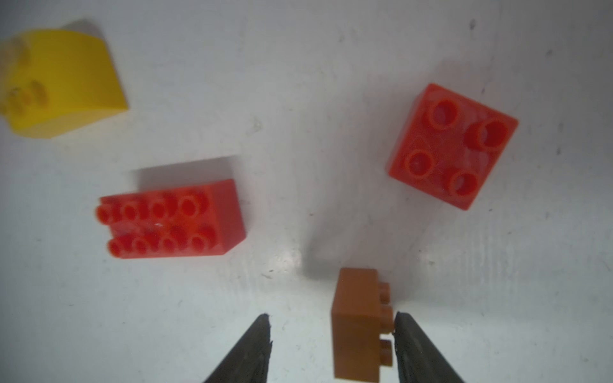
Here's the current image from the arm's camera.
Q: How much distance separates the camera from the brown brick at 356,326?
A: approx. 8.2 centimeters
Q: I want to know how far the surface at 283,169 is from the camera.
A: approx. 10.3 centimeters
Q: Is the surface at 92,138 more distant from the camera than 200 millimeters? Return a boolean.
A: false
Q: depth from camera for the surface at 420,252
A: approx. 10.1 centimeters
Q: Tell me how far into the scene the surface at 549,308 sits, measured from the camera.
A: approx. 9.6 centimeters
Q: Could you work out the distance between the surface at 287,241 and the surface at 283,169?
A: approx. 3.5 centimeters
